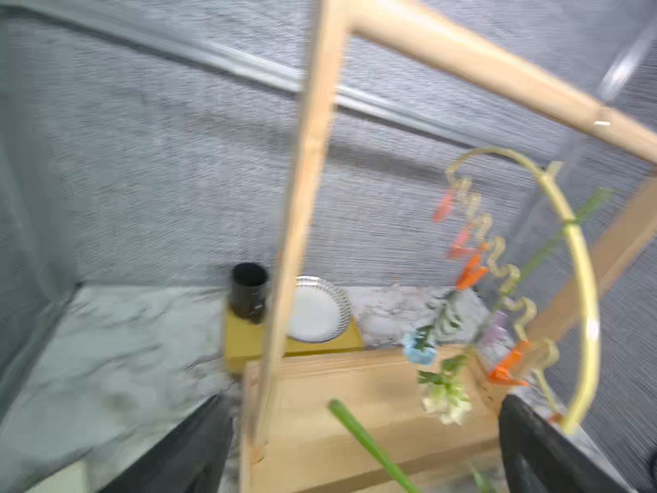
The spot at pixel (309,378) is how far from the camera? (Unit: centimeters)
55.7cm.
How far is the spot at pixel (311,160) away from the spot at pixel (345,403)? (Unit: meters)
0.483m.
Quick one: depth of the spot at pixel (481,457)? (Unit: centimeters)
47.0cm.
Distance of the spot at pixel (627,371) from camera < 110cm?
Yep.
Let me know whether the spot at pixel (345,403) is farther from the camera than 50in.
Nope.
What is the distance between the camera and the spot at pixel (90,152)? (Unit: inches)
22.0in.
